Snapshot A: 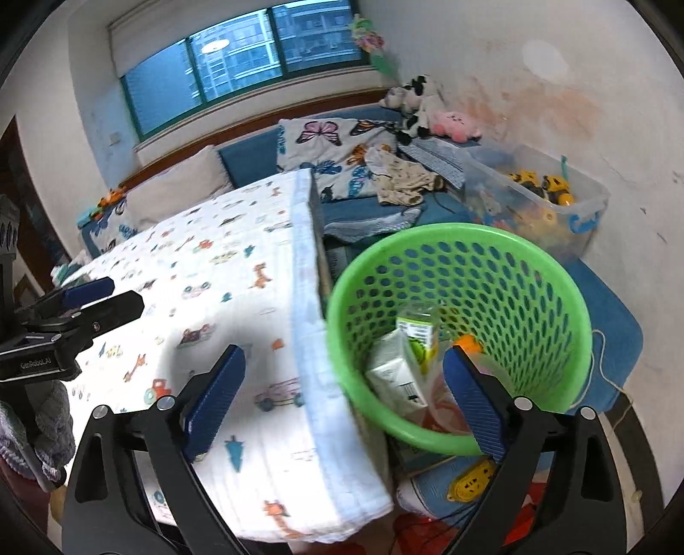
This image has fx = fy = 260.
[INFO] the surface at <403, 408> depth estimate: 24 cm
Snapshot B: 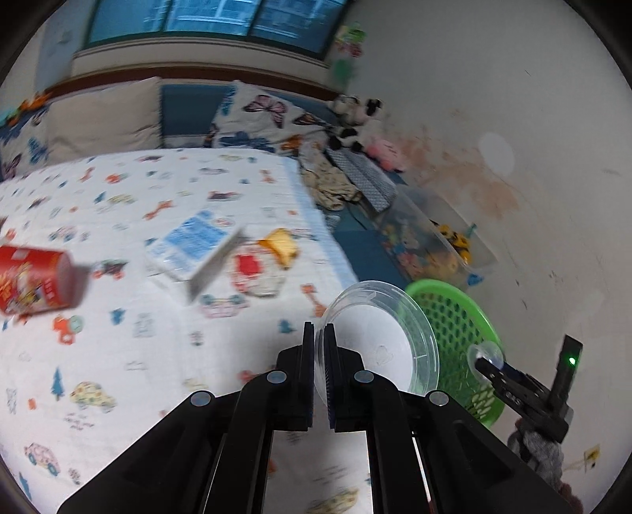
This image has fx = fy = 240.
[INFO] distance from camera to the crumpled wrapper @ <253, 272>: 23 cm
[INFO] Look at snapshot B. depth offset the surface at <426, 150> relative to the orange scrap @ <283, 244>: 69 cm
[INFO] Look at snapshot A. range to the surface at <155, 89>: 134 cm
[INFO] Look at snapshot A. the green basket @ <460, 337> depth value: 40 cm
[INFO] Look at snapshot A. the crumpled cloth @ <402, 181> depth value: 103 cm
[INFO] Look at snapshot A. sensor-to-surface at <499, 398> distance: 7 cm
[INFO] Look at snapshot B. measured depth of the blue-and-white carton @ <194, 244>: 23 cm
